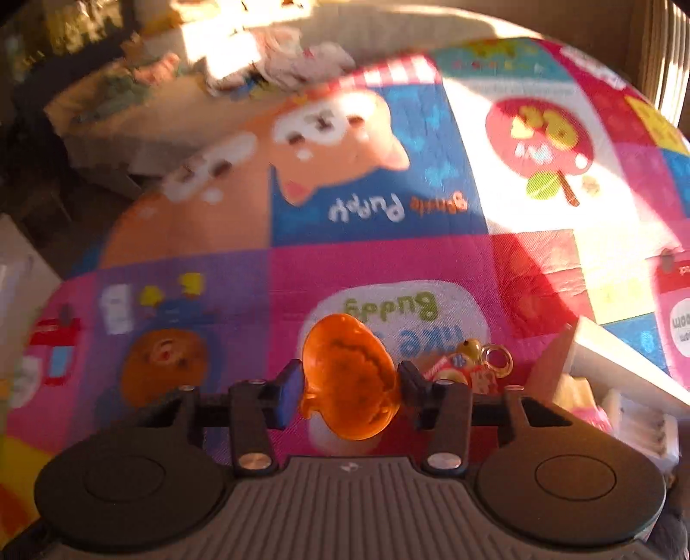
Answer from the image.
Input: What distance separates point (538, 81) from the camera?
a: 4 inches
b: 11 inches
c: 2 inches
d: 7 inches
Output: b
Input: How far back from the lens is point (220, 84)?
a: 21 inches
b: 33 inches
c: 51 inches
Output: b
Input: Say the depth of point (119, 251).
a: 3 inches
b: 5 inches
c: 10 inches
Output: c
